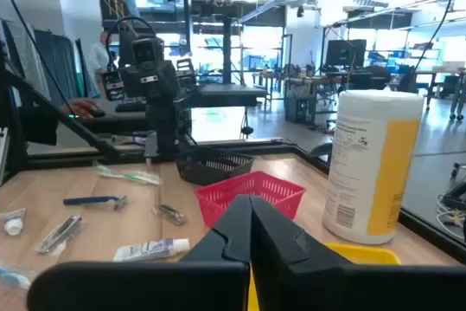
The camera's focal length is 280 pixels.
How far ahead, along the approach direction, is the white-blue toothpaste tube near column 160, row 249 from the gripper fingers? 208 millimetres
Is the white-blue toothpaste tube near column 160, row 249 located on the left relative to the gripper in this image? Reply YES or NO. YES
